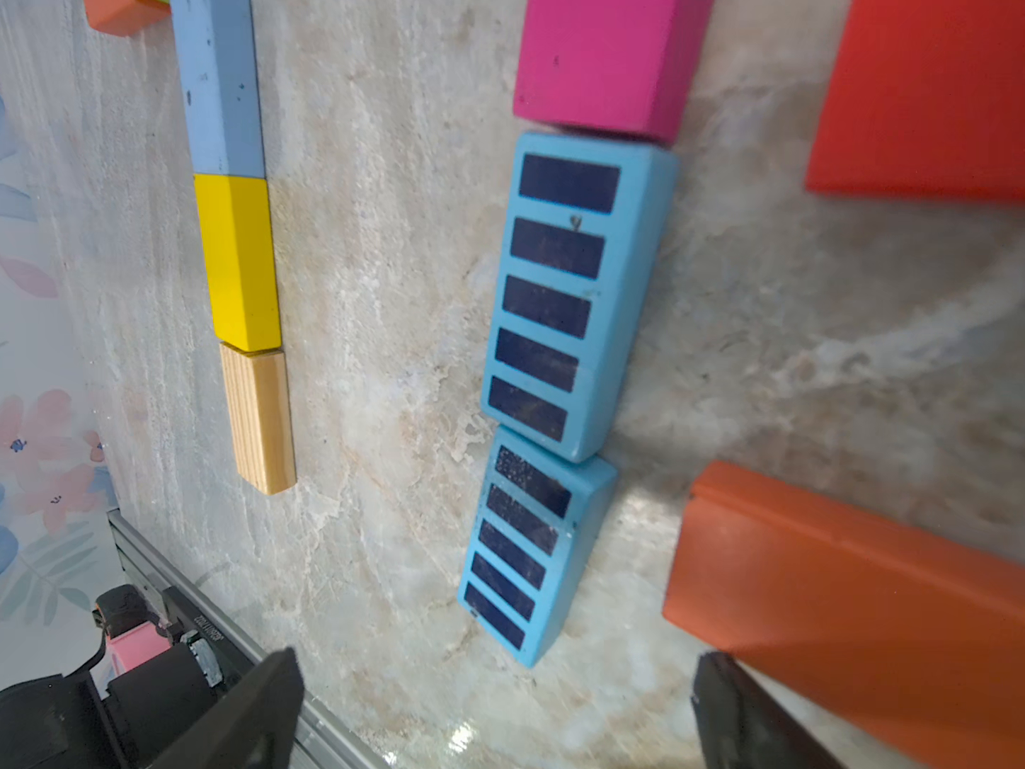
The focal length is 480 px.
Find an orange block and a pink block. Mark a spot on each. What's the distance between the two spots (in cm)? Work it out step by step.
Orange block: at (1024, 680), depth ≈ 6.4 cm
Pink block: at (609, 37), depth ≈ 7.8 cm
Offset across the image ≈ 10.6 cm
Depth offset = 7.8 - 6.4 = 1.4 cm
Distance = √(offset across the image² + depth offset²) = √(10.6² + 1.4²) = 10.7 cm
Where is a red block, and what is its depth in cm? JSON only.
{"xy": [1010, 90], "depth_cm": 5.4}
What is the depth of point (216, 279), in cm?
19.0
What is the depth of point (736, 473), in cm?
9.2
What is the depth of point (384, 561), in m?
0.189
